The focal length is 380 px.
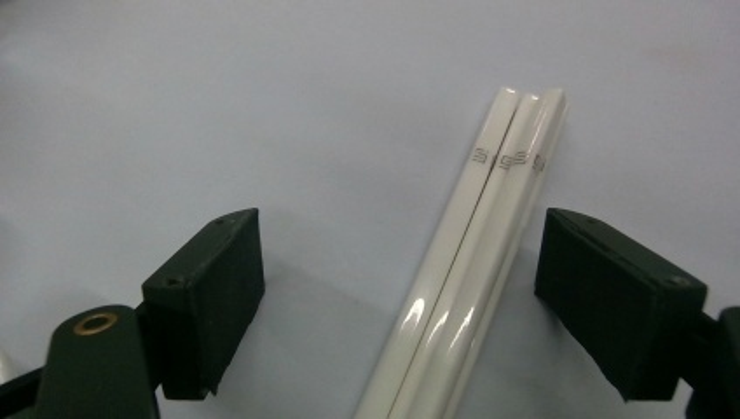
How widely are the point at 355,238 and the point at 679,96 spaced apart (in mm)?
130

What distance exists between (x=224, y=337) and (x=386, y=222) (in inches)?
2.23

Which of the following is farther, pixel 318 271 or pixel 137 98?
pixel 137 98

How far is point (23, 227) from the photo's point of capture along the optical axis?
112mm

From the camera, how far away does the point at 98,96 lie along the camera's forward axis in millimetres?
137

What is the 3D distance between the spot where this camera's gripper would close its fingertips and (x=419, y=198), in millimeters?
13

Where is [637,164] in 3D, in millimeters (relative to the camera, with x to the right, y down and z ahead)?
(88, -14, 123)

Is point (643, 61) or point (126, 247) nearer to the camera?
point (126, 247)

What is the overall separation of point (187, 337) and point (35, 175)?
0.10 metres

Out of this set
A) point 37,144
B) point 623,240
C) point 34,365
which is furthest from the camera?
point 37,144

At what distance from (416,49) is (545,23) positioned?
5.7cm

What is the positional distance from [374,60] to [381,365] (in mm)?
109

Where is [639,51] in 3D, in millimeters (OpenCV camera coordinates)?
(106, -62, 148)

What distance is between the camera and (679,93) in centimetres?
13.7

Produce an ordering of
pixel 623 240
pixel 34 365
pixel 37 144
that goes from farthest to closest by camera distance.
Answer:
pixel 37 144, pixel 34 365, pixel 623 240

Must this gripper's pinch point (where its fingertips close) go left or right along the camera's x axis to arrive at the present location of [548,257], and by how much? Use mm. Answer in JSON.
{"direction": "right", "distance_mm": 32}

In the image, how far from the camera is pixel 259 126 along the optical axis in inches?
5.11

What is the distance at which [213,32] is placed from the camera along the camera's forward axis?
153 mm

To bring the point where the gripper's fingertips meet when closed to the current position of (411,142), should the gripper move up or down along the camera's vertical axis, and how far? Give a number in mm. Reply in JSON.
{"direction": "up", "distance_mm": 29}

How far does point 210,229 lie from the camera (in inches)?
3.09

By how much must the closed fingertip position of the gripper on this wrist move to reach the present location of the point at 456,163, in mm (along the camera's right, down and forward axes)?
(19, -21, 10)

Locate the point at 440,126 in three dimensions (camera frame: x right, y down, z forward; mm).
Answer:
(25, -28, 130)

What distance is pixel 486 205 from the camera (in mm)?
107

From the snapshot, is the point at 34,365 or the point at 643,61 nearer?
the point at 34,365

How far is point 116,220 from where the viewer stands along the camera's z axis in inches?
4.47

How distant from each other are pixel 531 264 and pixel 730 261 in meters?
0.06

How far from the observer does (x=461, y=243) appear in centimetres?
10.3
